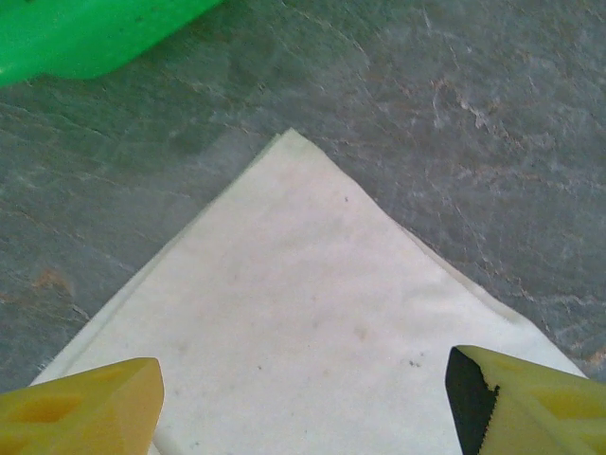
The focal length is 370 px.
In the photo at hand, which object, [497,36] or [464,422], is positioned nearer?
[464,422]

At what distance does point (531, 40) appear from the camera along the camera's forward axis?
0.707 ft

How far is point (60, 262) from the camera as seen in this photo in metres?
0.186

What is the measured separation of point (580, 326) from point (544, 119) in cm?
12.6

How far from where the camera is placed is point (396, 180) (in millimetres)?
207

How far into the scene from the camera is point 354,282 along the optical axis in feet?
0.672

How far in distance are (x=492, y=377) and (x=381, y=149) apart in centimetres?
15.3

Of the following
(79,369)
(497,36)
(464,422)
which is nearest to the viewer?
(464,422)

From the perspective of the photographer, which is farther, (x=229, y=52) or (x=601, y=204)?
(x=601, y=204)

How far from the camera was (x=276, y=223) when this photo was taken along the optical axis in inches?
7.83

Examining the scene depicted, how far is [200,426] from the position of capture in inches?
7.69

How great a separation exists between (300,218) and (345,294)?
4.8 cm

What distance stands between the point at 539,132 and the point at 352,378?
17.9 cm

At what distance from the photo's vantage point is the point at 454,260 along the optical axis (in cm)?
21.2

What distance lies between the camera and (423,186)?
0.686 ft

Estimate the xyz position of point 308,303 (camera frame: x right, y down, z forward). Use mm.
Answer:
(5, 41, 202)

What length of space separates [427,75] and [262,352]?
178 millimetres

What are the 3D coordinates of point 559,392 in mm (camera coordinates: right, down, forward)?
(46, 29, 65)

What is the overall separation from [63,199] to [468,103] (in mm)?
224

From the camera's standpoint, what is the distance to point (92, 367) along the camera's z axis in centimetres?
18.8

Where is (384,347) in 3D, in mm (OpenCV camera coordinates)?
(48, 66, 208)

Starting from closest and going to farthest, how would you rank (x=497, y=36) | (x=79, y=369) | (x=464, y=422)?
(x=464, y=422)
(x=79, y=369)
(x=497, y=36)

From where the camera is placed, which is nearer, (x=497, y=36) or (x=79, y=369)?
(x=79, y=369)
